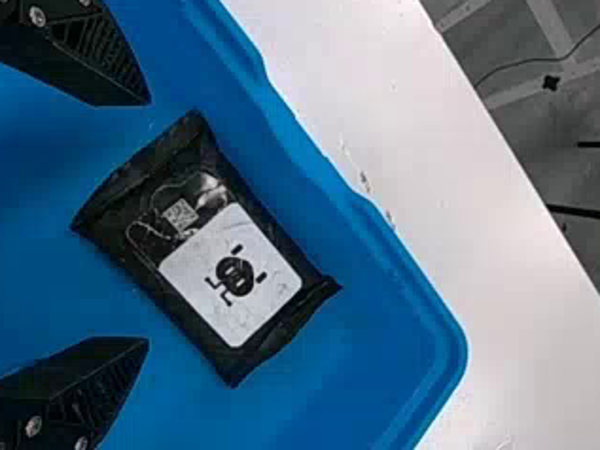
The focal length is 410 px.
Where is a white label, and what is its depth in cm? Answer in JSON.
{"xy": [228, 271], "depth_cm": 23.2}
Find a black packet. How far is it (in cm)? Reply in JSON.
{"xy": [175, 218], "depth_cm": 22.1}
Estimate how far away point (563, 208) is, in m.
1.232
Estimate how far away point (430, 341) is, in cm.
24.0
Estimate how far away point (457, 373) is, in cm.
23.4
